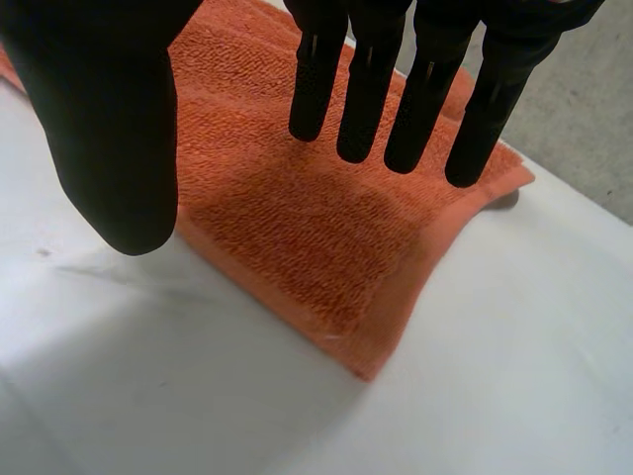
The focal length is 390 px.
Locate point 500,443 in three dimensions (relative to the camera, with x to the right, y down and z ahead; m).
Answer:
(0.081, 0.091, 0.167)

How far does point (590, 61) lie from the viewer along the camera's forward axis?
43.4 centimetres

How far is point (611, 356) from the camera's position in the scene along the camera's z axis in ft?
0.764

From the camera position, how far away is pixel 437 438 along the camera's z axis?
156 millimetres

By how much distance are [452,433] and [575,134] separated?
0.448m

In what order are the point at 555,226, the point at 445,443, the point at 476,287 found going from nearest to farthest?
the point at 445,443
the point at 476,287
the point at 555,226

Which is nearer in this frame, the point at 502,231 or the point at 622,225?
the point at 502,231

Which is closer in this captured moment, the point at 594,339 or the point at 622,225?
the point at 594,339

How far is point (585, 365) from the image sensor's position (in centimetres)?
21.8

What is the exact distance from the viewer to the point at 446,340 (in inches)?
7.48

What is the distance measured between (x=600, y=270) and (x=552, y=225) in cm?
4.9

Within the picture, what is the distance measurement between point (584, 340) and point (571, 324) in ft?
0.037

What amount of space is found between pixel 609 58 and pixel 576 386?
39.7 centimetres

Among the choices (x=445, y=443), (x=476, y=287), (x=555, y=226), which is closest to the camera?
(x=445, y=443)

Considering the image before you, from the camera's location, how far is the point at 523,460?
6.56 inches

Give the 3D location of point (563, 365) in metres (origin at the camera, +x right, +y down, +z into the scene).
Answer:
(0.137, 0.072, 0.211)

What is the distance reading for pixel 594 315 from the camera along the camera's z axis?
255 millimetres

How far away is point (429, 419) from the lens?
0.527ft

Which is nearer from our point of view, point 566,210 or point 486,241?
point 486,241

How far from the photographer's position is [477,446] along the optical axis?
6.35 inches

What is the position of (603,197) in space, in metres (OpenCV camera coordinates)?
(0.354, -0.045, 0.470)

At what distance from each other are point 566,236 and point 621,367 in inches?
4.77

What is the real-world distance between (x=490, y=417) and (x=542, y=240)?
171 mm
